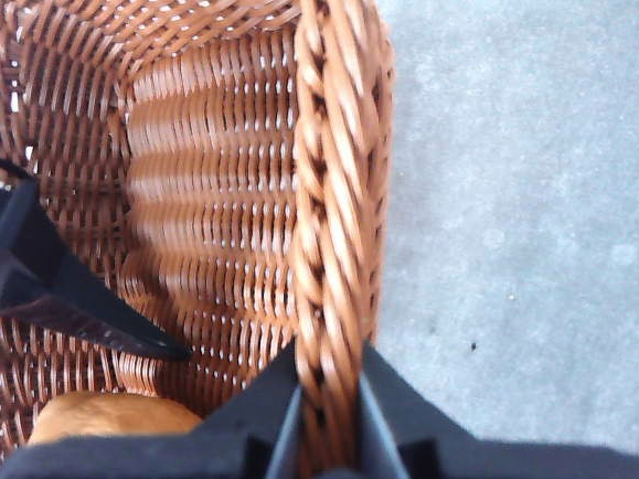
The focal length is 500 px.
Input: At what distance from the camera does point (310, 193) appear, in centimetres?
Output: 9.8 centimetres.
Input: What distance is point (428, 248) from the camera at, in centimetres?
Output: 29.3 centimetres.
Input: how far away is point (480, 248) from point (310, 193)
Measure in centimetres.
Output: 20.1 centimetres.
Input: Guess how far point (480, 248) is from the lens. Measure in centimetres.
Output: 27.6 centimetres.
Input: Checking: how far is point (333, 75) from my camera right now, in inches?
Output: 3.8 inches.
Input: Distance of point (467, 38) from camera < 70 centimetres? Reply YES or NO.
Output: YES.
